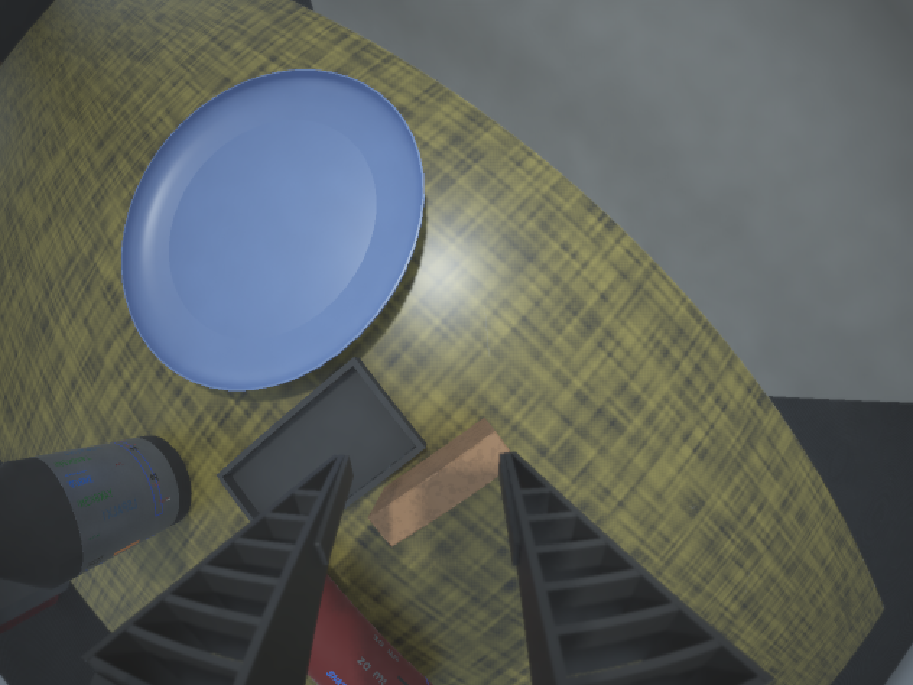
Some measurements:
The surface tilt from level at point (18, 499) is 61°.
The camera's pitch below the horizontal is 86°.
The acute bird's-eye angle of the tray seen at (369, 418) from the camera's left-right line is 38°.
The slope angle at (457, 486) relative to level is 0°.
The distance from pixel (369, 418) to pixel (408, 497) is 6.3 cm.
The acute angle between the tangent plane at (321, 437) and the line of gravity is 90°.
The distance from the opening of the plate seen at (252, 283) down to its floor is 2.1 cm.
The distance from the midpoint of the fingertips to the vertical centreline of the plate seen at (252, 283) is 16.4 cm.
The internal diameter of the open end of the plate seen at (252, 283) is 20.9 cm.
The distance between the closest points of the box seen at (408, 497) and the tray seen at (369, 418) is 0.5 cm.
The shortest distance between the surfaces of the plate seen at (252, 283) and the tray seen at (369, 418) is 0.7 cm.
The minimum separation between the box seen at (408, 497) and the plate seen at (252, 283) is 7.2 cm.
